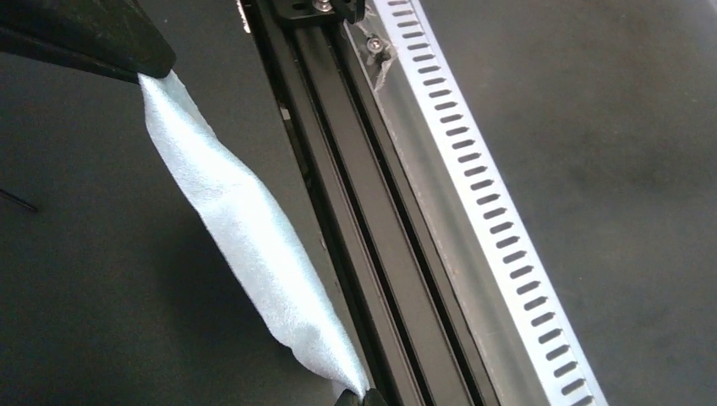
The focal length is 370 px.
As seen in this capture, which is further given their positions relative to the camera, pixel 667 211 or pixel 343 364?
pixel 667 211

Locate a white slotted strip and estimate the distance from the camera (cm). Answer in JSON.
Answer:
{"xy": [473, 187], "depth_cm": 26.1}

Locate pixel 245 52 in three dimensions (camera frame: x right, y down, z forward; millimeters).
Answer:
(-82, -109, 260)

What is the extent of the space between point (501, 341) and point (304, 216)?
0.147m

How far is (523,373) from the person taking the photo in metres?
0.229

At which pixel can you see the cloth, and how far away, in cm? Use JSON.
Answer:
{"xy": [246, 229], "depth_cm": 10.0}

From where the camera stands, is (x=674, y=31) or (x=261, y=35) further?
(x=674, y=31)

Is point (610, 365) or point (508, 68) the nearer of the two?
point (610, 365)

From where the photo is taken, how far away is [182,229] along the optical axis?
0.216 metres

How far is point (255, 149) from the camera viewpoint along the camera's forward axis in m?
0.240

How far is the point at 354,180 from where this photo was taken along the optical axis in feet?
0.810

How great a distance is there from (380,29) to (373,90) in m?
0.057

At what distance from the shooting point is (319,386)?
0.206 metres

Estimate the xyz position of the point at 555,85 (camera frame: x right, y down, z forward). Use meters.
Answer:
(0.161, -0.100, 0.305)

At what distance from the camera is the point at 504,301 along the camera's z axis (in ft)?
0.787

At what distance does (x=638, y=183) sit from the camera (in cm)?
29.2

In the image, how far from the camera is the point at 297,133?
249 millimetres

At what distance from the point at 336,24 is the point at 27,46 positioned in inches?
9.23

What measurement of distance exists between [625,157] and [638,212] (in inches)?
1.84
